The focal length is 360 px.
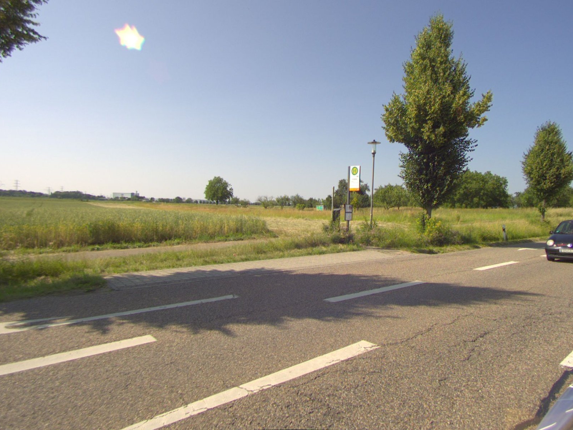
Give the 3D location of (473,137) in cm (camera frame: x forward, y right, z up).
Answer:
(1831, 981, 392)

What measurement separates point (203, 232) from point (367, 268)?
924cm

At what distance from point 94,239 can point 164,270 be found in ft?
21.0

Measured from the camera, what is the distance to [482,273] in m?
9.15

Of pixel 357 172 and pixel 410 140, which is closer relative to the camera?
pixel 357 172

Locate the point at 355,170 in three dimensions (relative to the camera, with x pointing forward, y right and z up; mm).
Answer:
(14709, 2861, 1775)

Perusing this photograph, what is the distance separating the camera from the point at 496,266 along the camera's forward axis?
34.1 feet

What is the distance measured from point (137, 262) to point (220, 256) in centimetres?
249

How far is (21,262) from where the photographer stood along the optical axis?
26.8ft

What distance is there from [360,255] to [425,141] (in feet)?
27.6

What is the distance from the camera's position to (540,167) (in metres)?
31.0

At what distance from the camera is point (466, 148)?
59.1 feet

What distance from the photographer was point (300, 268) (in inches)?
395

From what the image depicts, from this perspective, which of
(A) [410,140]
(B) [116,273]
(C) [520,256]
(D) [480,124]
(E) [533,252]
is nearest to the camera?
(B) [116,273]

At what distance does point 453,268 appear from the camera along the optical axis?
993 centimetres

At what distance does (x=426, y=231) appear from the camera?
60.6 feet

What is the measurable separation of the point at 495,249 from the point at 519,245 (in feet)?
11.6

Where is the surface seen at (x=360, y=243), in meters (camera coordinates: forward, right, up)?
(16.19, 3.41, -1.23)

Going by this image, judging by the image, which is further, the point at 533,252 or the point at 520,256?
the point at 533,252

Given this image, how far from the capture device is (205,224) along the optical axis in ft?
56.6

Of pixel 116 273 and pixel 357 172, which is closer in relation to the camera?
pixel 116 273

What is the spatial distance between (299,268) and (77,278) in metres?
5.24

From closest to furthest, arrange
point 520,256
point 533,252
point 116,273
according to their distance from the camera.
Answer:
1. point 116,273
2. point 520,256
3. point 533,252
